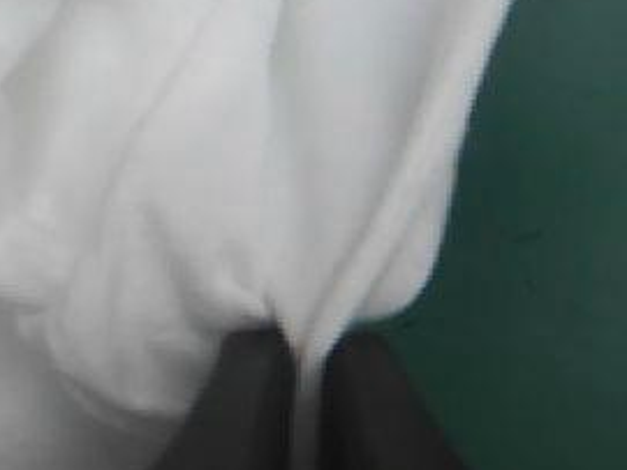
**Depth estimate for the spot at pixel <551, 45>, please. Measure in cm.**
23.2 cm

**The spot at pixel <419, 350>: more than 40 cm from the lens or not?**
no

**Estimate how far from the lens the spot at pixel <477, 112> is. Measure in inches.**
9.3 in

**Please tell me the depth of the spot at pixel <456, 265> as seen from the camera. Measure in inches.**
9.6 in

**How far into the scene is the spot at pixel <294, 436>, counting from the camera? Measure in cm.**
11.3 cm

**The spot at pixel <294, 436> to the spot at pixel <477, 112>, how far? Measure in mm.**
136 mm

